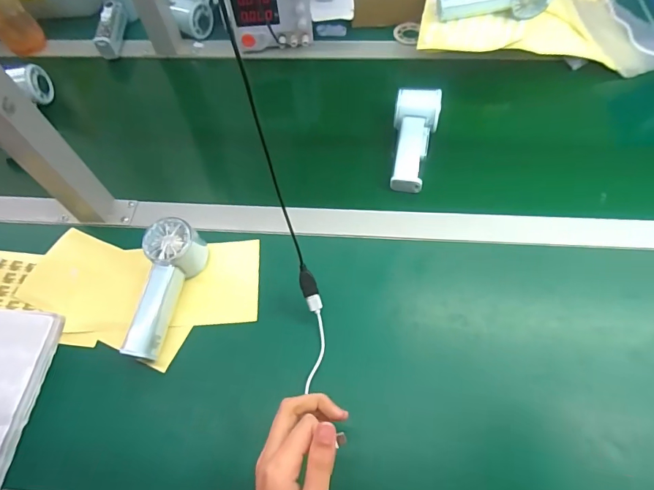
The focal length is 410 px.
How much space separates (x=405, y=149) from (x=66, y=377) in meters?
0.484

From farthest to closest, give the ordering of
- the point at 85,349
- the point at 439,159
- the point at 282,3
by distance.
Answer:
1. the point at 439,159
2. the point at 282,3
3. the point at 85,349

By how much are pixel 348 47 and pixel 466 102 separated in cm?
24.9

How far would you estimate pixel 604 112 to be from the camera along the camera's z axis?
0.733 m

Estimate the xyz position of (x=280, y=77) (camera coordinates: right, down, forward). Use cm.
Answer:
(-8.7, -31.4, 76.6)

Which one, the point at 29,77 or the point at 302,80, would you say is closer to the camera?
the point at 29,77

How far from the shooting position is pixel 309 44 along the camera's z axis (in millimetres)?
690

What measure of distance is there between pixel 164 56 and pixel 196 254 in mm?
450

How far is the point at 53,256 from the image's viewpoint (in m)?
0.505

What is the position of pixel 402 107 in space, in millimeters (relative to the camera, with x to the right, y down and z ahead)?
(104, -188, 560)

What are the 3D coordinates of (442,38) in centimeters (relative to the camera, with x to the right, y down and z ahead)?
(17.4, -31.1, 61.7)

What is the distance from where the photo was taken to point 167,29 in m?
0.678

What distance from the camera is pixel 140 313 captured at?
1.431ft

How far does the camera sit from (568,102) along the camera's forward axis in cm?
74.1

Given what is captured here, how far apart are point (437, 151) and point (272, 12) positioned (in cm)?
40.8

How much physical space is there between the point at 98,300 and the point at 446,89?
67.8cm

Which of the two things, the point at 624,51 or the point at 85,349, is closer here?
the point at 85,349

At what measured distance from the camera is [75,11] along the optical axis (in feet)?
2.529

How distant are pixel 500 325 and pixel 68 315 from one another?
0.496 metres

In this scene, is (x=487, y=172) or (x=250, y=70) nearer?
(x=250, y=70)

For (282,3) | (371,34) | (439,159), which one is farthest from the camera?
(439,159)

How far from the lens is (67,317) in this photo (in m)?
0.482

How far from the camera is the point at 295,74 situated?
76.5cm
